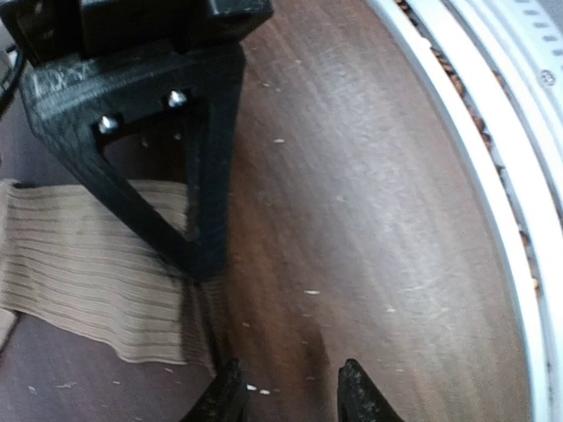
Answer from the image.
Prompt: Checking: how far is the surface at (240, 344) from my camera right now?
Response: From where the picture was taken, the surface at (240, 344) is about 4.6 inches away.

Prompt: Estimate how far from the lens the surface at (534, 95) is.
Response: The surface at (534, 95) sits 4.5 inches from the camera.

Prompt: Estimate how far from the lens the surface at (383, 19) is.
Response: The surface at (383, 19) sits 5.0 inches from the camera.

Prompt: What distance separates the surface at (445, 116) from the camera?
Response: Looking through the camera, the surface at (445, 116) is about 4.7 inches away.

Prompt: Range to the surface at (387, 119)?
Response: Measured from the camera, the surface at (387, 119) is 4.8 inches away.

Prompt: depth from camera for the surface at (420, 119)
Response: The distance between the lens and the surface at (420, 119) is 4.7 inches.

Prompt: Need depth of the surface at (273, 381) from the camera.
Response: The surface at (273, 381) sits 4.5 inches from the camera.

Prompt: Checking: how far is the surface at (387, 119) from the surface at (445, 116)?
Response: The direct distance between the surface at (387, 119) and the surface at (445, 116) works out to 1.2 inches.

